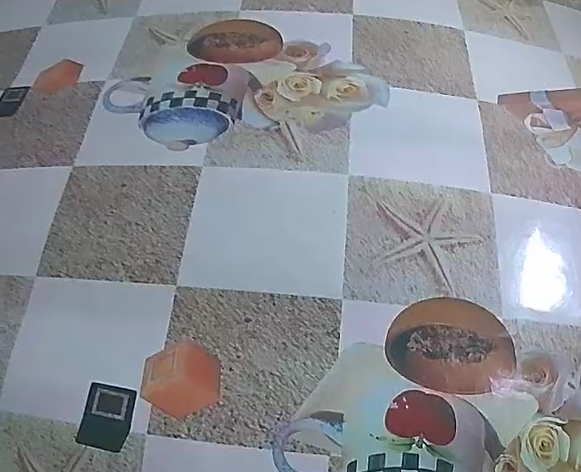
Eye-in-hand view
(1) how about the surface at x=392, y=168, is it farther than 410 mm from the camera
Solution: No.
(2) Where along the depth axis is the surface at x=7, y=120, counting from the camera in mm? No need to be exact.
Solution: 265 mm.
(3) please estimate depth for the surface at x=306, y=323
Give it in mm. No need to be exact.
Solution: 198 mm.
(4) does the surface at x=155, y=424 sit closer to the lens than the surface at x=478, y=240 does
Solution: Yes.
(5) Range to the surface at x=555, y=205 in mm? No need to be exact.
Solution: 228 mm.
